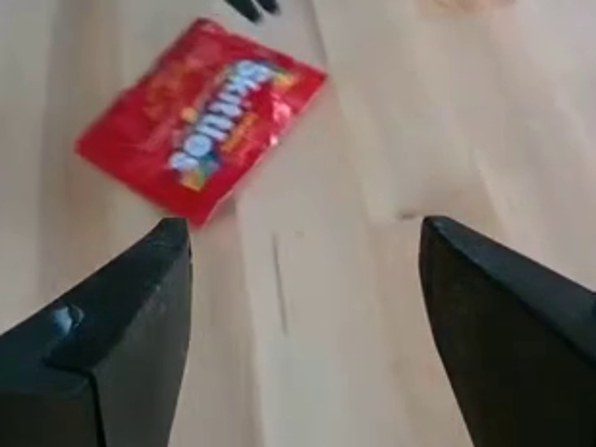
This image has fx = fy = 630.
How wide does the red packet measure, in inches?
3.1
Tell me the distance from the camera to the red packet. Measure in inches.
9.9
